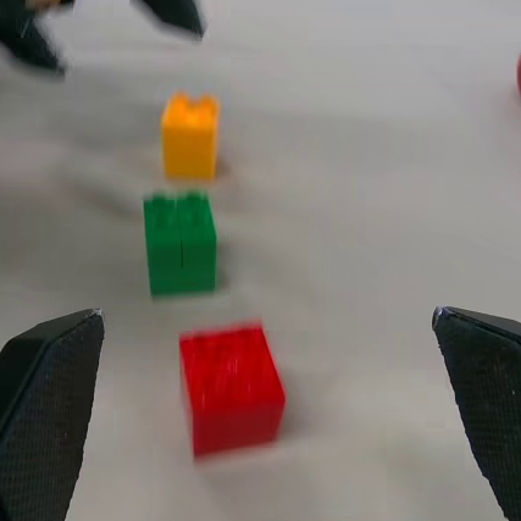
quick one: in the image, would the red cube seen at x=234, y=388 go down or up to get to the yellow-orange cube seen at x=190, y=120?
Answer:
up
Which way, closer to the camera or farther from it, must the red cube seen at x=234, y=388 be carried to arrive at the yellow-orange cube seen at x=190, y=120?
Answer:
farther
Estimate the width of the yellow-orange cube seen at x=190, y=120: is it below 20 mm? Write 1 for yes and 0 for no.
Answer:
0
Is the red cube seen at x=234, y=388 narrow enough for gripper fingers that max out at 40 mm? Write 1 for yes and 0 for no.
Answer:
1
